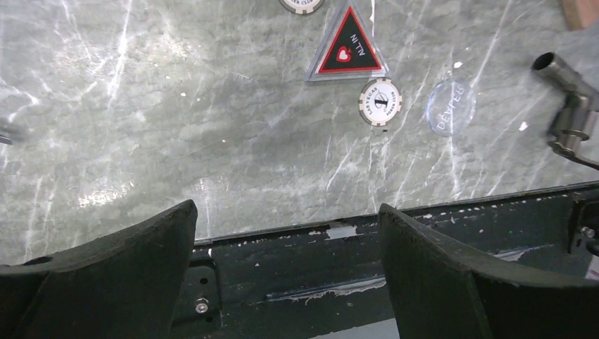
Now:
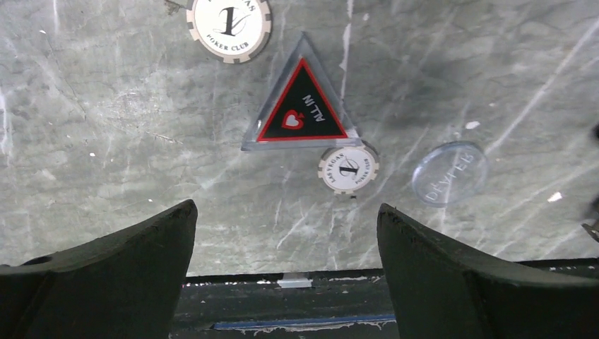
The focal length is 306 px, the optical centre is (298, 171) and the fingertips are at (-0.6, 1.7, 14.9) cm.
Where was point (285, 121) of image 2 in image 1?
[338, 55]
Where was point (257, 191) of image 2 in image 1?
[312, 128]
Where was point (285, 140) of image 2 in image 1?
[338, 72]
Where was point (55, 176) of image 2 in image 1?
[146, 117]
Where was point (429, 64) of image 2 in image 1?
[424, 18]
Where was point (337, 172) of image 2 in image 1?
[373, 105]
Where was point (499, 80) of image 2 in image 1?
[467, 30]
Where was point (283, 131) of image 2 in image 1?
[337, 63]
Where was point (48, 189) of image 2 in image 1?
[136, 132]
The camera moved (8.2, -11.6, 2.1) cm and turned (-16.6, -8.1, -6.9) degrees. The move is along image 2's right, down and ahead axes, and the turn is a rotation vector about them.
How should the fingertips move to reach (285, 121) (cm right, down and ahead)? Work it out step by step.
In image 1: (338, 55)
Lens distortion: small
Corrected for the turn = (338, 55) rotated by (16.6, 8.1, 6.9) degrees = (418, -59)
Disparity in y = -59 - 121 = -180 px
Pixels from centre = -59 - 171 = -230 px
Depth = (focal length · move down - pixels from centre · move ahead) / disparity = (306 · (-11.6) - (-230) · 2.1) / (-180) = (-3549.6 - (-483)) / (-180) = -3066.6 / (-180) = 17.0 cm
Right of the camera = (x - centre x) · depth / focal length = (285 - 298) · 17.0 / 306 = -0.7 cm
Down from the camera = (y - centre y) · depth / focal length = (121 - 171) · 17.0 / 306 = -2.8 cm
From the fingertips = (right, down, depth) - fingertips = (-0.7, -2.8, 17.0) - (-0.6, 1.7, 14.9) = (-0.1, -4.5, 2.1) cm
Between the fingers? no
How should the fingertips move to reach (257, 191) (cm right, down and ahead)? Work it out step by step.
In image 1: (312, 128)
Lens distortion: small
Corrected for the turn = (312, 128) rotated by (16.6, 8.1, 6.9) degrees = (371, 34)
Disparity in y = 34 - 191 = -157 px
Pixels from centre = 34 - 171 = -137 px
Depth = (focal length · move down - pixels from centre · move ahead) / disparity = (306 · (-11.6) - (-137) · 2.1) / (-157) = (-3549.6 - (-287.7)) / (-157) = -3261.9 / (-157) = 20.8 cm
Right of the camera = (x - centre x) · depth / focal length = (257 - 298) · 20.8 / 306 = -2.8 cm
Down from the camera = (y - centre y) · depth / focal length = (191 - 171) · 20.8 / 306 = 1.4 cm
From the fingertips = (right, down, depth) - fingertips = (-2.8, 1.4, 20.8) - (-0.6, 1.7, 14.9) = (-2.2, -0.3, 5.9) cm
Between the fingers? no
